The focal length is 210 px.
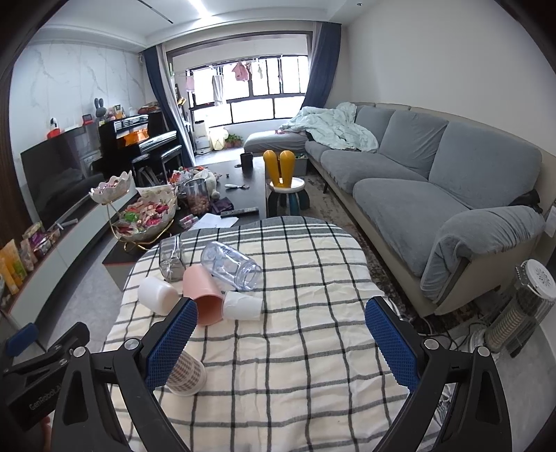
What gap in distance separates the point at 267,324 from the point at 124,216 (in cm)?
74.0

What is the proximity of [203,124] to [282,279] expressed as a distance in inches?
184.12

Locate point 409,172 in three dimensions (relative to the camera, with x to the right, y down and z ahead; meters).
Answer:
(0.878, -0.454, 1.226)

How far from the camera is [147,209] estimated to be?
753mm

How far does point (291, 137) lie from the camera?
2304 millimetres

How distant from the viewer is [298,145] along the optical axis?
7.513ft

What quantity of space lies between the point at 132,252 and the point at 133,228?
106 mm

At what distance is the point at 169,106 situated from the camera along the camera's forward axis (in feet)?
8.32

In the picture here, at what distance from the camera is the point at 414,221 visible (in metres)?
0.71

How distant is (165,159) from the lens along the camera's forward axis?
91.60 inches

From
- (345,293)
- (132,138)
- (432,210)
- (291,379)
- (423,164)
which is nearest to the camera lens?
(291,379)

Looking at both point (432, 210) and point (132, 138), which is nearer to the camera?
point (432, 210)

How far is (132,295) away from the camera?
0.40 metres

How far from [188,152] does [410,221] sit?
3.22m

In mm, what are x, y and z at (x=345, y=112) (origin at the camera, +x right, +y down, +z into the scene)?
(791, -1563, 2225)

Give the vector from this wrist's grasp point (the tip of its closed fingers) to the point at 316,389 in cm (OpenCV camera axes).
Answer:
(4.8, 17.4, 11.5)

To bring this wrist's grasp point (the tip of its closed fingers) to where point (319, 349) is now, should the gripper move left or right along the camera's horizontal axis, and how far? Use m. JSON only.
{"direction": "right", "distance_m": 0.059}

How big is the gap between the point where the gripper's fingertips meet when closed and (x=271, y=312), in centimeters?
25.7

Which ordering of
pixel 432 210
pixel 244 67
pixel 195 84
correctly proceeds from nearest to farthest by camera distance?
pixel 432 210 < pixel 244 67 < pixel 195 84

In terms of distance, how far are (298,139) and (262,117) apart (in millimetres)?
2503

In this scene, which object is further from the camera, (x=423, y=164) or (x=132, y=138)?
(x=132, y=138)

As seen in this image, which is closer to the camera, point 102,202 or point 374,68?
point 102,202

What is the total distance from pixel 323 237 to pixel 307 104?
10.063 ft

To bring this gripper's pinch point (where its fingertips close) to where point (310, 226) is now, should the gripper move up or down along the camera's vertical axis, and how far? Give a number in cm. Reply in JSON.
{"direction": "up", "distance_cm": 7.0}

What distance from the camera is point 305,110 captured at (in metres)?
2.60

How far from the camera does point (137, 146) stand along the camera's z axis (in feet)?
5.80

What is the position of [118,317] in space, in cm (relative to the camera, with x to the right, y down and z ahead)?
(-35.4, 17.0, 34.5)
